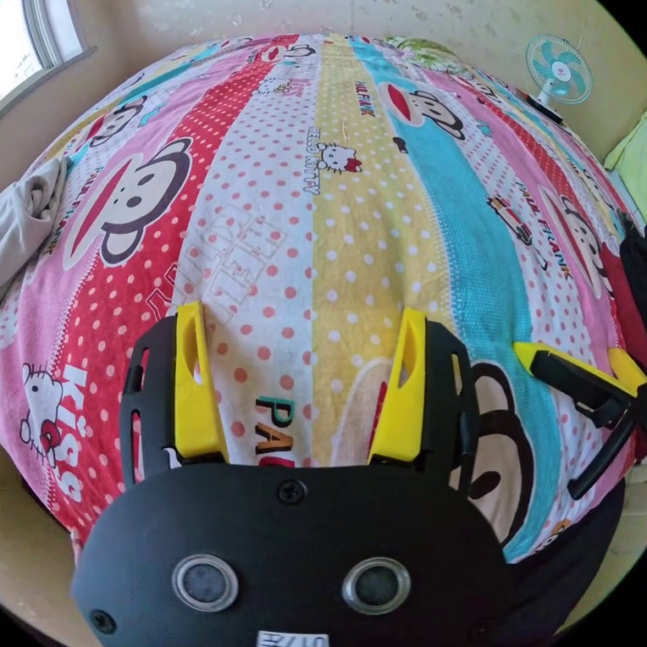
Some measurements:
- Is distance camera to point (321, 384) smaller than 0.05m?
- no
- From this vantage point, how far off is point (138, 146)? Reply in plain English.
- About 0.208m.
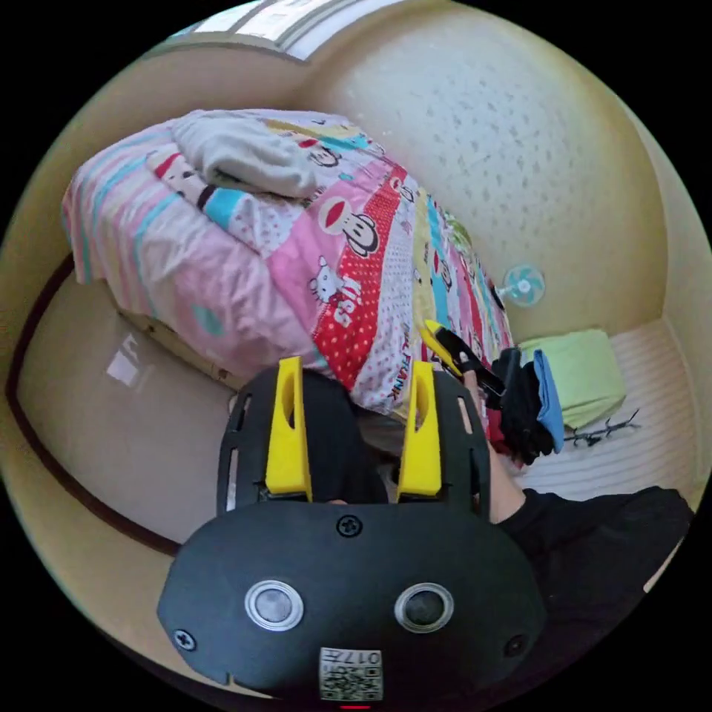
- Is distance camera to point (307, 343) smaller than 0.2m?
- no
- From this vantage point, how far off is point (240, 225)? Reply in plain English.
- About 0.225m.
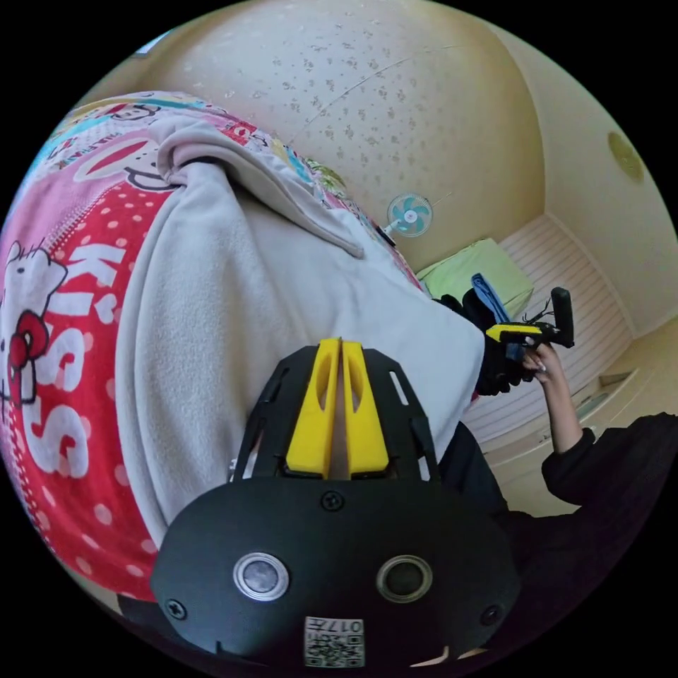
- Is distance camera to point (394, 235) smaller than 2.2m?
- yes
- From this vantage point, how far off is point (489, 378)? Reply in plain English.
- About 0.414m.
